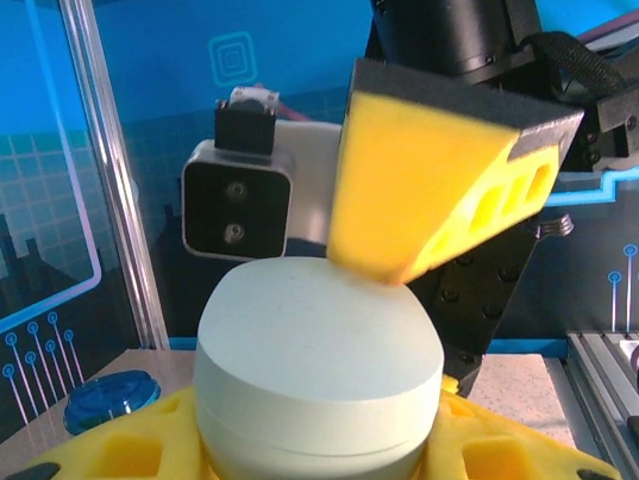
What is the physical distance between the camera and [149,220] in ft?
2.785

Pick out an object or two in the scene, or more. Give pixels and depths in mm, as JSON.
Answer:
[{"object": "case", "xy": [308, 356], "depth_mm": 69}]

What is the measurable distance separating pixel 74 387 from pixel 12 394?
0.360ft

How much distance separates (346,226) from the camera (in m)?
0.088

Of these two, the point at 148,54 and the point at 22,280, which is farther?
the point at 148,54

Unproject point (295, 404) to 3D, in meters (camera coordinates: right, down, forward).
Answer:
(-0.003, 0.022, 0.062)

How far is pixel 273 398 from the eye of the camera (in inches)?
2.47

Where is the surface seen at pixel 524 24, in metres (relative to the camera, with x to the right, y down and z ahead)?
(0.094, -0.099, 0.216)

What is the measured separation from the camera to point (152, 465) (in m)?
0.071

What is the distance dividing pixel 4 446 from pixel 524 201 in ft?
2.408

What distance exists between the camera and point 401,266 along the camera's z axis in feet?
0.274

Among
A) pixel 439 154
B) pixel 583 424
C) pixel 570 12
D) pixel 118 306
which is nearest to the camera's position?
pixel 439 154

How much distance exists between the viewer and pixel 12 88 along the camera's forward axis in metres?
0.658

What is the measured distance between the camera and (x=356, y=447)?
0.063m

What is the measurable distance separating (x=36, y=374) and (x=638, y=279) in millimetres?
879

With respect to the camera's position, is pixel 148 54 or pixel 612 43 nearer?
pixel 612 43

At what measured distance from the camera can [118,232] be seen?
0.832 m

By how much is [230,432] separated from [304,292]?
0.094ft
